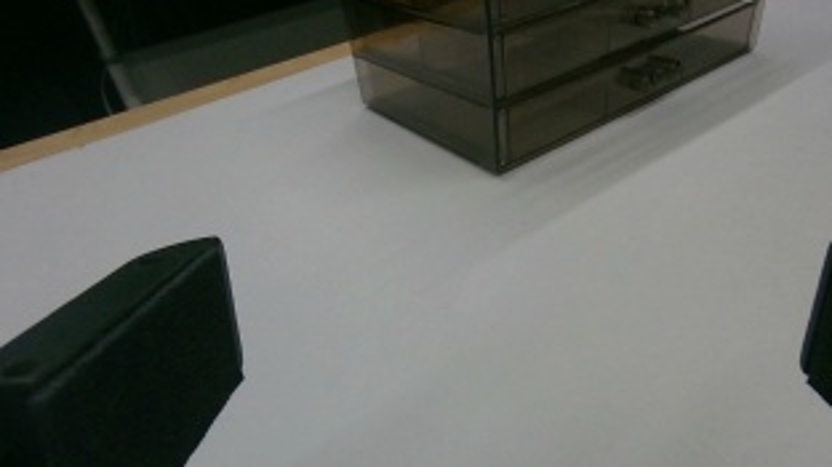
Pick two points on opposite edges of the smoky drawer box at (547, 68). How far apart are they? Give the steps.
Physical size ~ 22.7 cm
Opposite edges: (356, 68), (716, 68)
Size in the image = 716 - 356 = 360 px
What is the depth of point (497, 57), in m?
0.258
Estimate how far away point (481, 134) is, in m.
0.287
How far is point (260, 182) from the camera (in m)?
0.308
